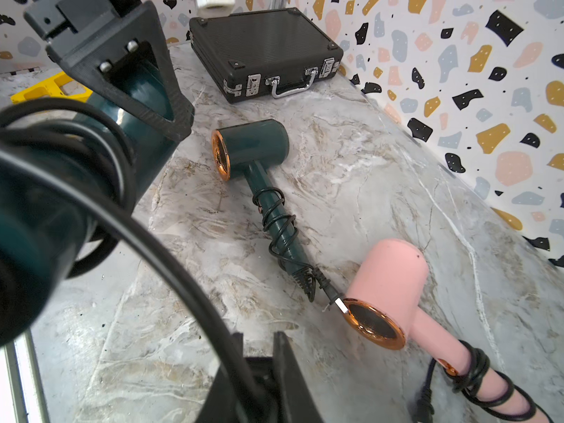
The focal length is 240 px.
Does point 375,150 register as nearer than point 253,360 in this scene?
No

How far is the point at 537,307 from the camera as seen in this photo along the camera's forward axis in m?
0.414

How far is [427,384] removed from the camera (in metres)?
0.314

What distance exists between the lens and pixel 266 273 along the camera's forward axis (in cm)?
33.2

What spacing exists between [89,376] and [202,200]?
9.25 inches

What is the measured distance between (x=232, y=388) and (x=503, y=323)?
1.564 feet

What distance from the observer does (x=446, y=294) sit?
1.264 ft

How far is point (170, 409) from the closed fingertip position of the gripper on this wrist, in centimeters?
22.8

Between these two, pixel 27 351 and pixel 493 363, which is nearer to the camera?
pixel 27 351

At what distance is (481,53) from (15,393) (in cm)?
78.4

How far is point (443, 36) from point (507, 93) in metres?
0.148

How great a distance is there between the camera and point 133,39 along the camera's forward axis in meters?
0.138

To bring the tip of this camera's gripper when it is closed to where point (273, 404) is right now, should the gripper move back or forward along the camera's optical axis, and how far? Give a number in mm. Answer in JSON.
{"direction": "back", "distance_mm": 26}

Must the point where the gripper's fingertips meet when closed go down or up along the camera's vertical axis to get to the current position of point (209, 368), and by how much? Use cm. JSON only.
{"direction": "down", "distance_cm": 11.6}

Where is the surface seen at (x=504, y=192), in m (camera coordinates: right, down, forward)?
(0.427, -0.035, 0.506)

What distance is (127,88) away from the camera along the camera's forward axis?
158 mm

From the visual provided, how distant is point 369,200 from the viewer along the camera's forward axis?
442mm

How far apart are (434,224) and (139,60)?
19.06 inches

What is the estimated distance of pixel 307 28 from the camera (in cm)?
57.4

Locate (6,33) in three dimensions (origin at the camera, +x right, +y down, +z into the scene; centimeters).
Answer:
(-53.5, -32.2, 40.5)

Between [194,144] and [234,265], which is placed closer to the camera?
[234,265]

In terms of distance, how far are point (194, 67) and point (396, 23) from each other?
442 mm

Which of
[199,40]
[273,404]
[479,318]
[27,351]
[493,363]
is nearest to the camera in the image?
[273,404]

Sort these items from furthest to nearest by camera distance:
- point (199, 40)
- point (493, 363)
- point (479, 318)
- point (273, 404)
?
point (199, 40), point (479, 318), point (493, 363), point (273, 404)

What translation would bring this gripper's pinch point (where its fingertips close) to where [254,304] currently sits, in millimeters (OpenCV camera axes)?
(-28, 62, 213)

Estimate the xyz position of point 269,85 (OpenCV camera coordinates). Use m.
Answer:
(-0.029, -0.246, 0.495)

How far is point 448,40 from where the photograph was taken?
477mm
